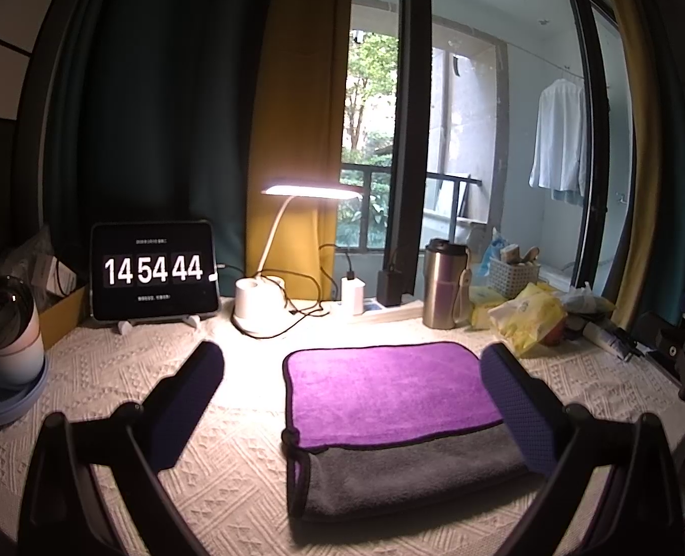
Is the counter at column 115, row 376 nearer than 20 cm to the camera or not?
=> no
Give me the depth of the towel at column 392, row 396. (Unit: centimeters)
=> That's 36.8 cm.
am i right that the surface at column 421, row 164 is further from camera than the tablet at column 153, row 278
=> yes
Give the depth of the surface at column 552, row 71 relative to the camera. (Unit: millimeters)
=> Estimated at 1658 mm.
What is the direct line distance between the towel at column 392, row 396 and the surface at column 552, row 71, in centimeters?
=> Estimated: 277.7 cm.
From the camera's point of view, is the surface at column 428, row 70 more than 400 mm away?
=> yes
